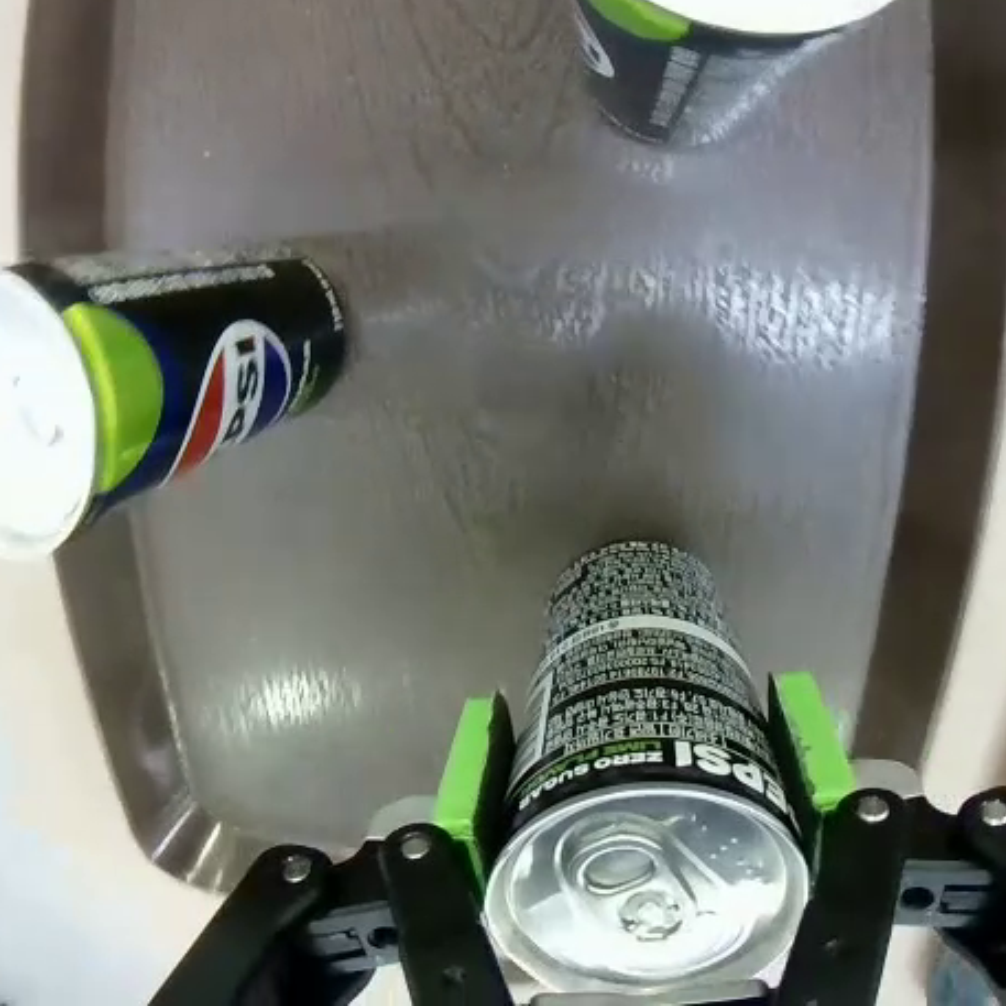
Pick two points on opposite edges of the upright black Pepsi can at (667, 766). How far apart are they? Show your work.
Real size ≈ 4.0 cm
Endpoints: (514, 766), (775, 766)
Size in pixels = 775 - 514 = 261 px
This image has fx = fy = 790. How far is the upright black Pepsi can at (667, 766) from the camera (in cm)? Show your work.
Distance = focal length * real size / size in pixels = 790 * 4.0 / 261 = 12.1 cm
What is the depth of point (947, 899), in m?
0.09
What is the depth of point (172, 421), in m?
0.13
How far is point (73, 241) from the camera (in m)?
0.20
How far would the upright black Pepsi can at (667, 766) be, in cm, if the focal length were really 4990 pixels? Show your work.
Distance = focal length * real size / size in pixels = 4990 * 4.0 / 261 = 76.5 cm
